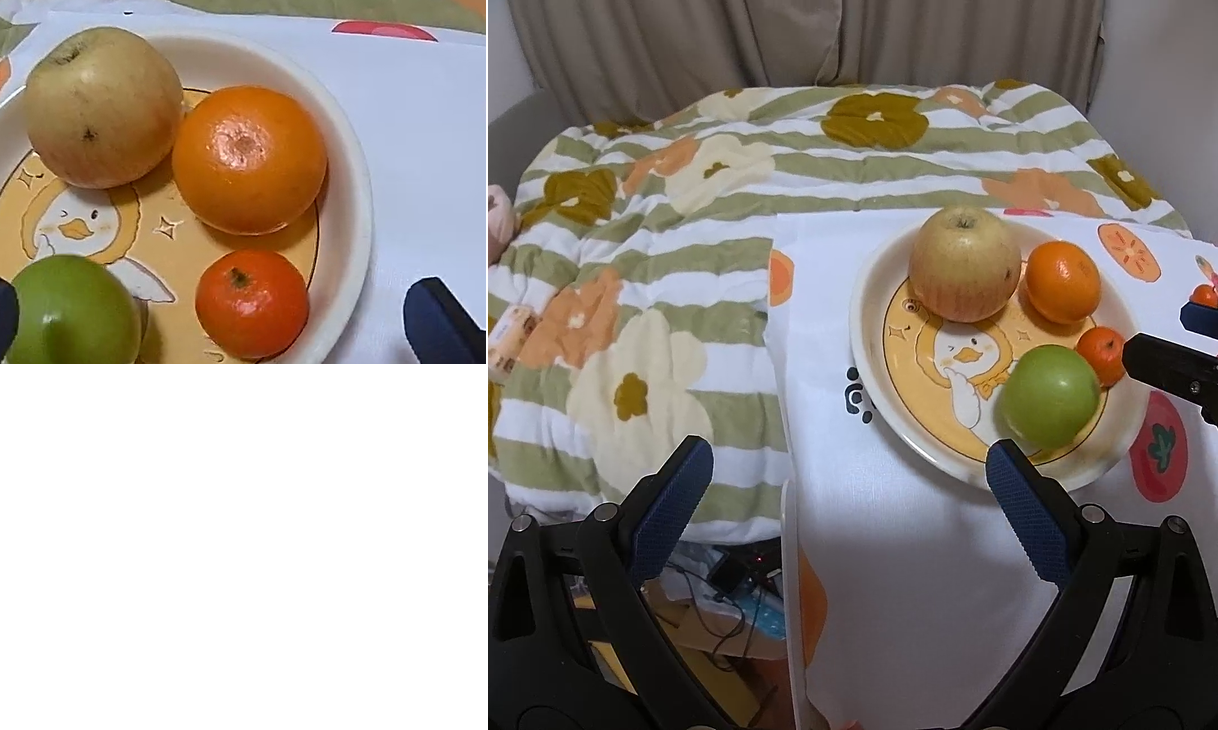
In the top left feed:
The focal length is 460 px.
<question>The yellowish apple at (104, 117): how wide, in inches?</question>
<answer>2.7 in.</answer>
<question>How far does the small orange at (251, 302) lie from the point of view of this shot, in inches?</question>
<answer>5.6 in.</answer>
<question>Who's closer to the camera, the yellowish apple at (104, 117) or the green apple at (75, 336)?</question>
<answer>The green apple.</answer>
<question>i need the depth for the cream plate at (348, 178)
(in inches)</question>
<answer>6.4 in.</answer>
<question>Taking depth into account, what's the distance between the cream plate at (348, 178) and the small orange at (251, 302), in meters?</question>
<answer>0.057 m.</answer>
